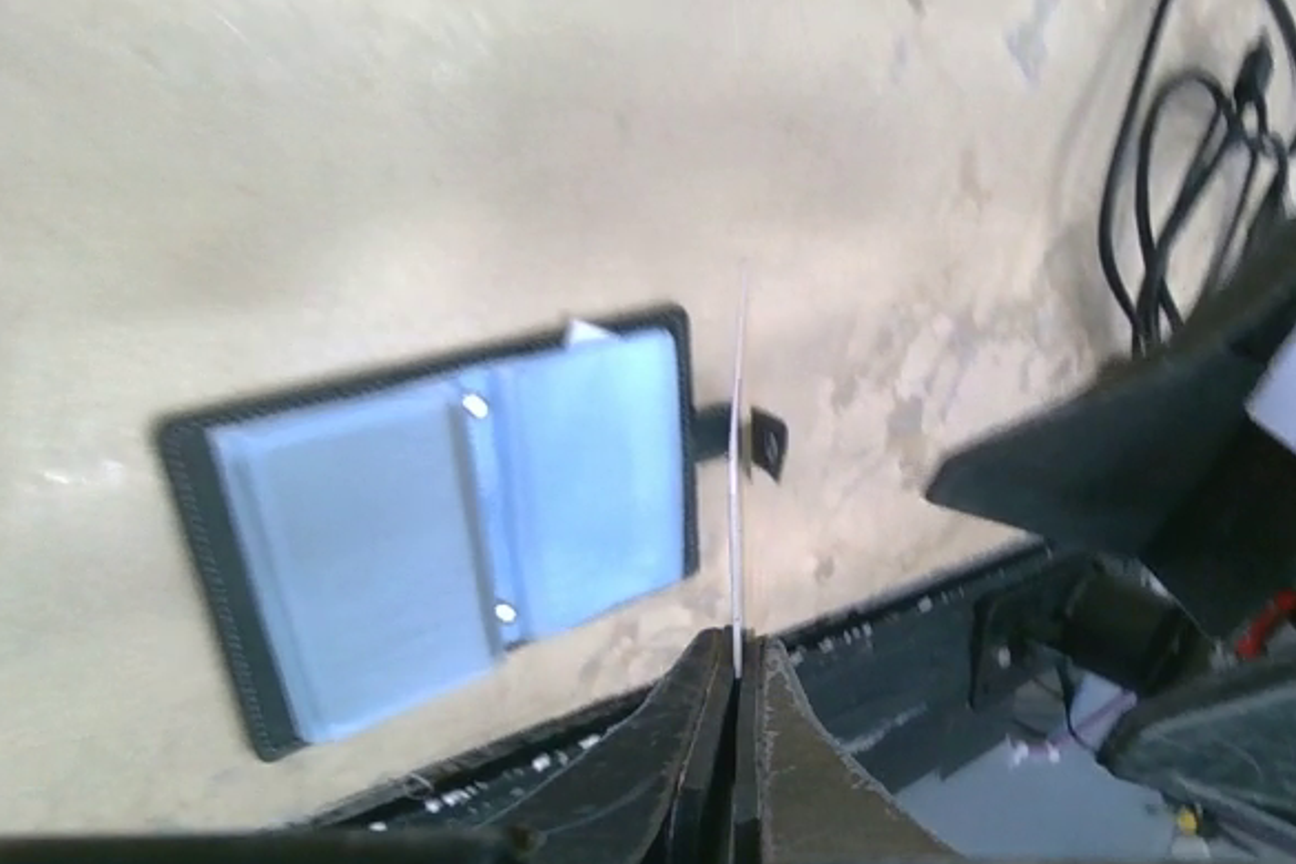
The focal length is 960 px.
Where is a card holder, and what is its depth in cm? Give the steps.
Pixel: (435, 506)
Edge pixels: (204, 592), (691, 476)
Size in pixels = sqrt((691 - 204)^2 + (592 - 476)^2) = 501 px
Real size ≈ 15.3 cm
Depth = focal length * real size / size in pixels = 960 * 15.3 / 501 = 29.3 cm
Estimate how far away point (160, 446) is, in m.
0.229
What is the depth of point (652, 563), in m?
0.342
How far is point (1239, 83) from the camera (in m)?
0.481
